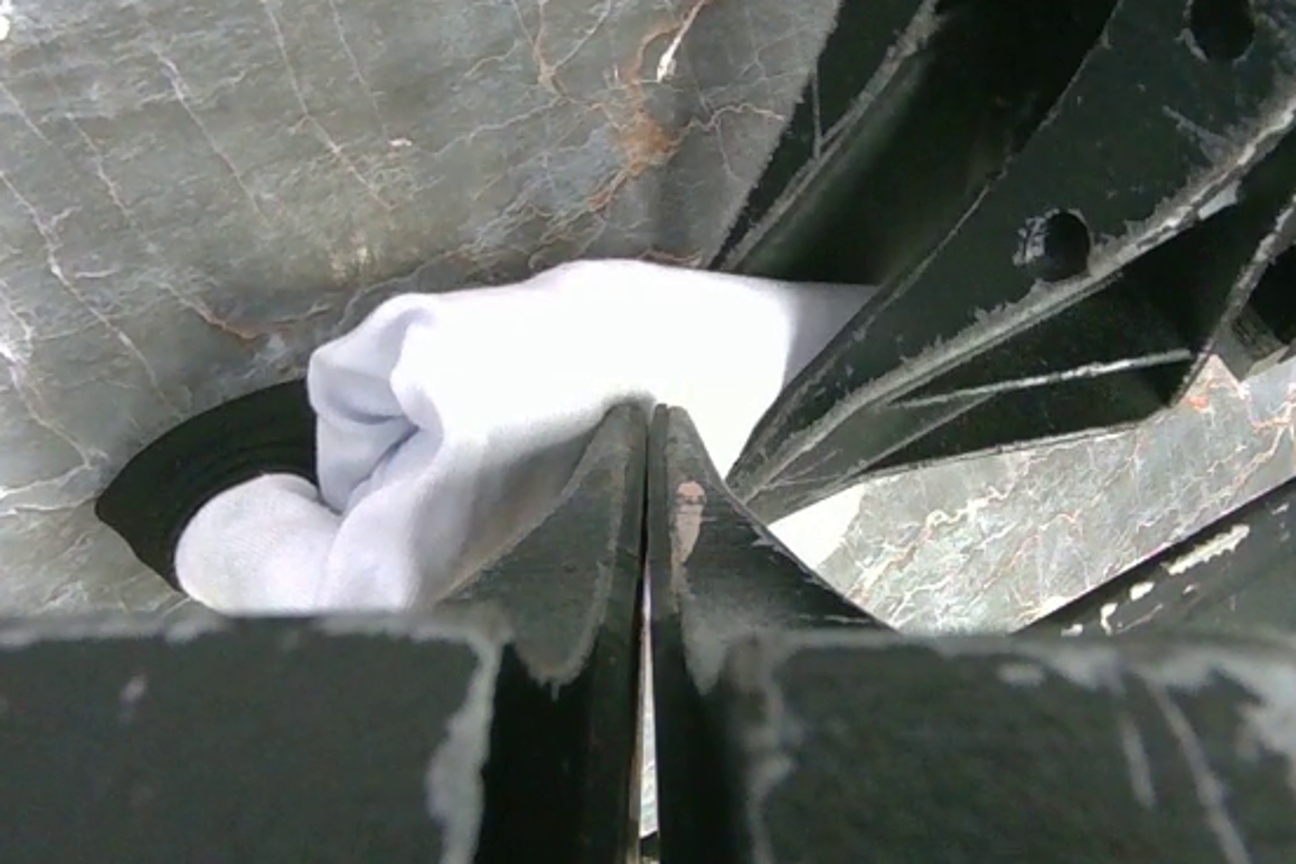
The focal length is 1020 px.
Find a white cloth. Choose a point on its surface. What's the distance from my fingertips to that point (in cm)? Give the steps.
Where the fingertips would meet: pixel (647, 433), depth ~ 14.9 cm
White cloth: pixel (461, 390), depth ~ 12.3 cm
Ahead = object depth - fingertip depth = 12.3 - 14.9 = -2.6 cm
Right of the fingertips ~ -2.2 cm
Down from the fingertips ~ -0.8 cm
Straight-line distance = sqrt(ahead**2 + right**2 + down**2) = sqrt((-2.6)**2 + (-2.2)**2 + (-0.8)**2) = 3.5 cm
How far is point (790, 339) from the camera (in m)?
0.157
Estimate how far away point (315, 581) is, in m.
0.122
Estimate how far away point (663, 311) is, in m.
0.147
